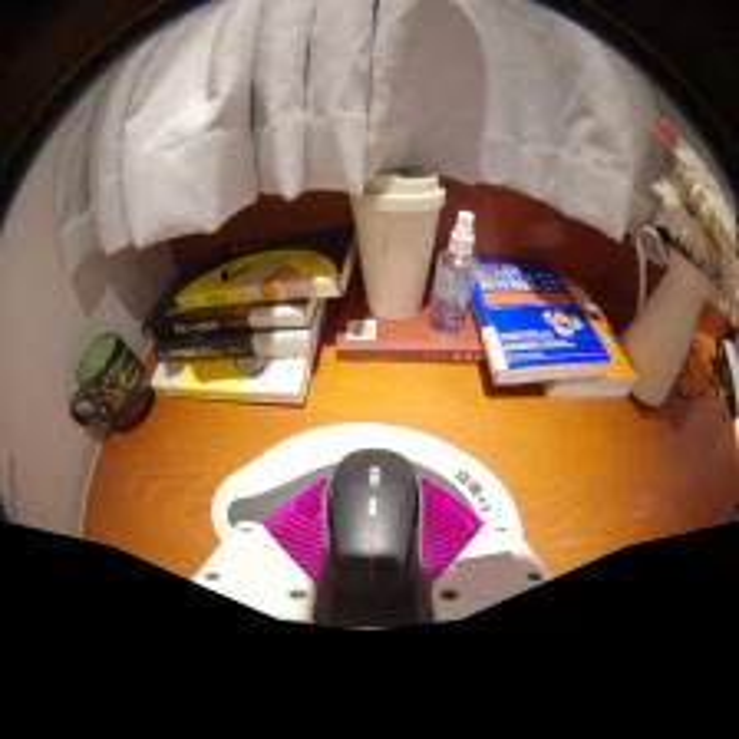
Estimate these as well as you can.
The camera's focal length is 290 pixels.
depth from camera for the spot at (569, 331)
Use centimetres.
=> The spot at (569, 331) sits about 26.7 cm away.
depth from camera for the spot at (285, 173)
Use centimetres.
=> The spot at (285, 173) sits about 15.6 cm away.
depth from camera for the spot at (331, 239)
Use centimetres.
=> The spot at (331, 239) sits about 33.7 cm away.
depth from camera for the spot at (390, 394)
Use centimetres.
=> The spot at (390, 394) sits about 29.5 cm away.
